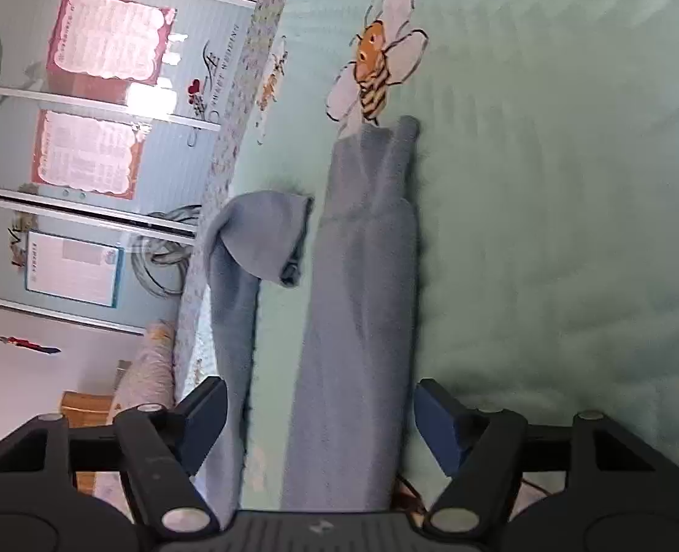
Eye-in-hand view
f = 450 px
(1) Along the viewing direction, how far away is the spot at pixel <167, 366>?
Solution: Somewhere near 5.2 ft.
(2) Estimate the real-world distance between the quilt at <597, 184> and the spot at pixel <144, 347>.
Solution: Roughly 5.9 ft in a straight line.
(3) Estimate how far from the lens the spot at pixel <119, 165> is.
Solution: I'd estimate 7.5 ft.
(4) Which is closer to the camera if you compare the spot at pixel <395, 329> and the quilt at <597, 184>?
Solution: The quilt at <597, 184>, by the look of it.
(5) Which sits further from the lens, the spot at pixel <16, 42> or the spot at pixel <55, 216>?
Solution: It would be the spot at pixel <55, 216>.
